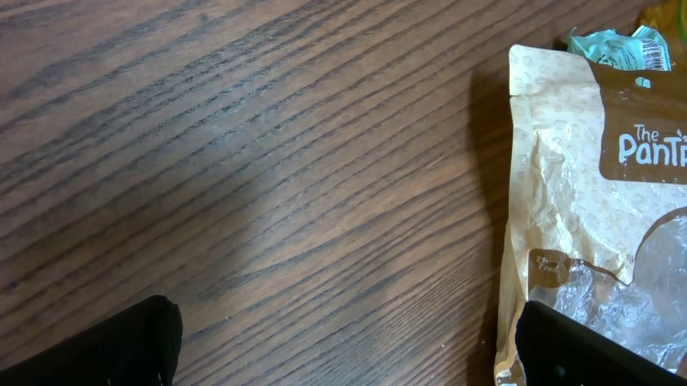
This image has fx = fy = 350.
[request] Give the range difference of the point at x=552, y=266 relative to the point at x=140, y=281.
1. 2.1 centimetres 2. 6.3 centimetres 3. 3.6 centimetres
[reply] 3.
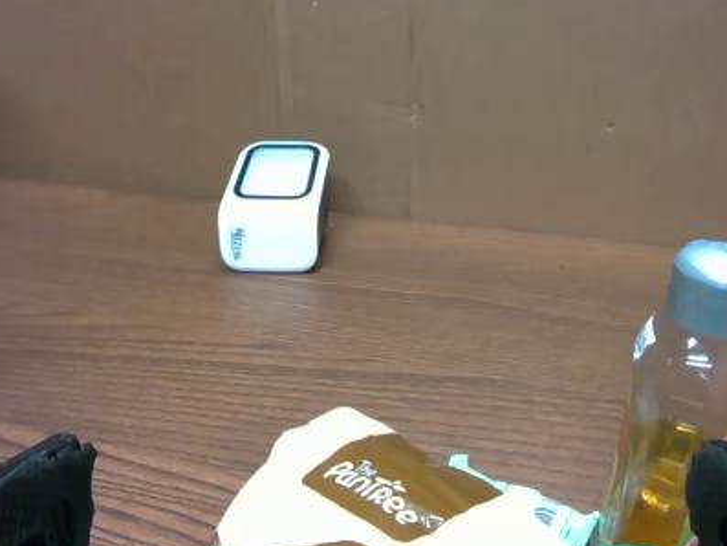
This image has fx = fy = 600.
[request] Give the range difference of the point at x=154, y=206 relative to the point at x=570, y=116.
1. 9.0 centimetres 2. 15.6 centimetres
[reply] 2.
